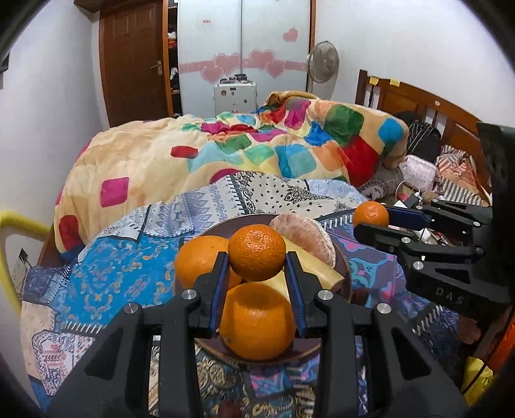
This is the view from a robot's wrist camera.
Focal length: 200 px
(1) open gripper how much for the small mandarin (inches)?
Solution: About 1.4 inches
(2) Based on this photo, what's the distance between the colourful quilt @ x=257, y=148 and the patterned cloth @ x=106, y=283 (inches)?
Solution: About 20.2 inches
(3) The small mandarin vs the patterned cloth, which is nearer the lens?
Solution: The small mandarin
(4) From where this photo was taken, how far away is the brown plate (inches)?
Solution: About 7.2 inches
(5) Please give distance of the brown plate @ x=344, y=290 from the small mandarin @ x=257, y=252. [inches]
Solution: About 5.3 inches
